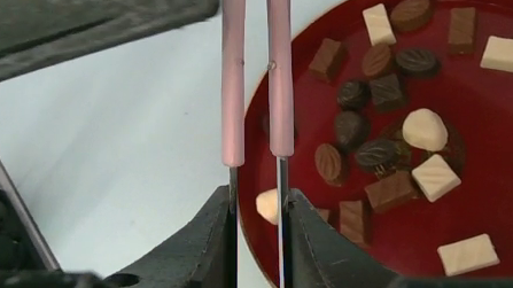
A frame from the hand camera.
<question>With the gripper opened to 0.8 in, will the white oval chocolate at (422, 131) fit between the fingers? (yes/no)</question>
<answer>no</answer>
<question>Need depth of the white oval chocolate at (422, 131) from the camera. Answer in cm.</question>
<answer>34 cm</answer>
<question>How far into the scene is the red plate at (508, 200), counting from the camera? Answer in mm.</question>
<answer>314 mm</answer>
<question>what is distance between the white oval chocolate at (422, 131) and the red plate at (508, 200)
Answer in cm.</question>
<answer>8 cm</answer>
